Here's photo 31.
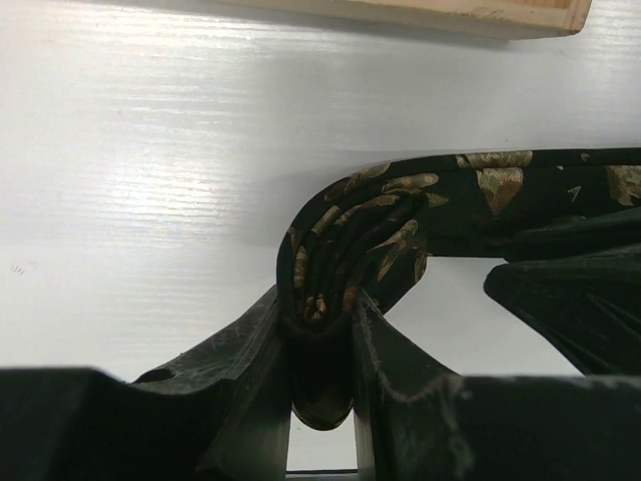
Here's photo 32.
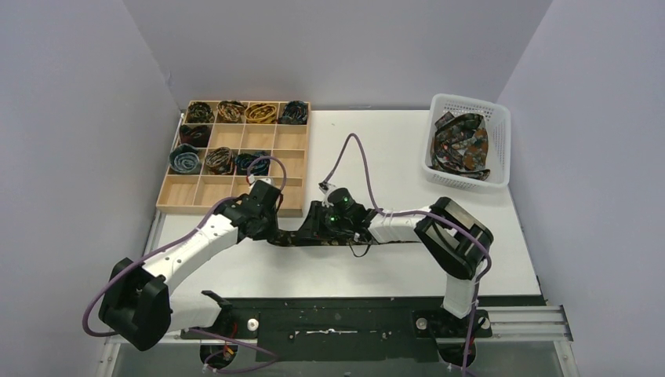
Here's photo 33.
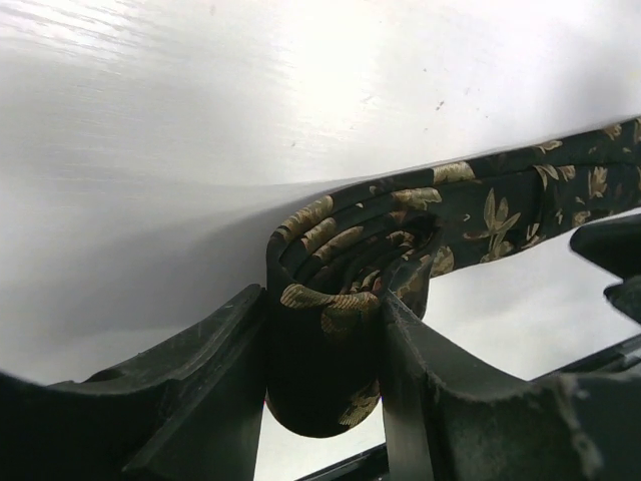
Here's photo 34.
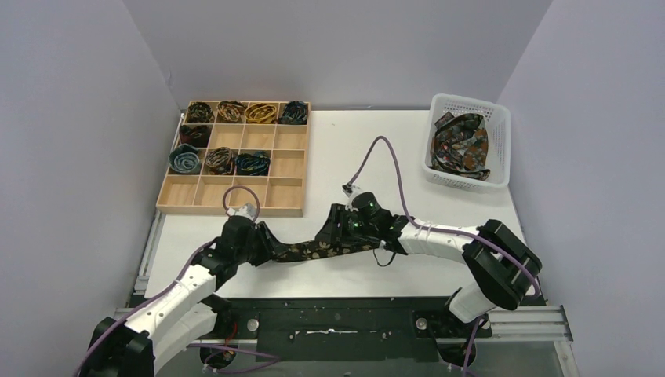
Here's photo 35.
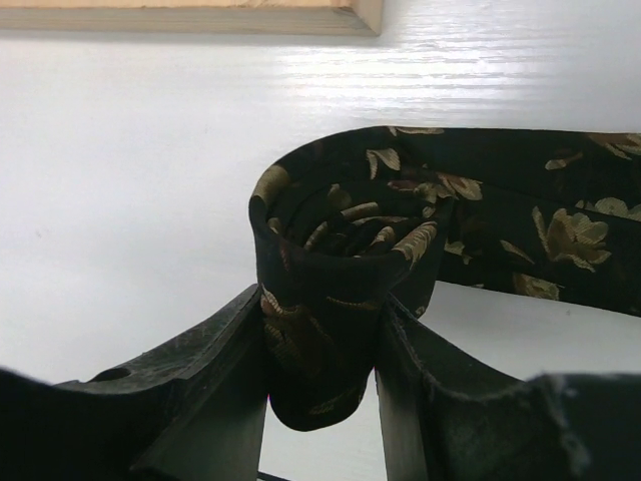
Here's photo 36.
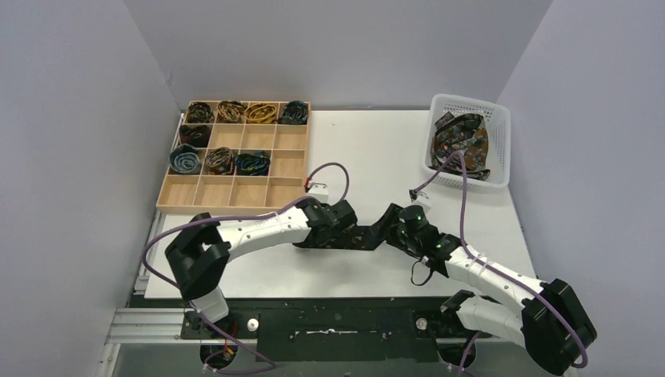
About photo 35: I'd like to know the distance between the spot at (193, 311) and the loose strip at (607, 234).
The segment joining the spot at (193, 311) and the loose strip at (607, 234) has a length of 21.0 cm.
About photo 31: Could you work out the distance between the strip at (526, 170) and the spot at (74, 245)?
The distance from the strip at (526, 170) to the spot at (74, 245) is 20.8 cm.
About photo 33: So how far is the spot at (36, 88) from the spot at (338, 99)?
A string stretched from the spot at (36, 88) to the spot at (338, 99) would measure 9.6 cm.
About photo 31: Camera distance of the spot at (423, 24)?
The depth of the spot at (423, 24) is 16.3 cm.
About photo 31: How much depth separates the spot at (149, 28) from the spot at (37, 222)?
Relative to the camera, the spot at (37, 222) is deeper than the spot at (149, 28) by 2.6 cm.
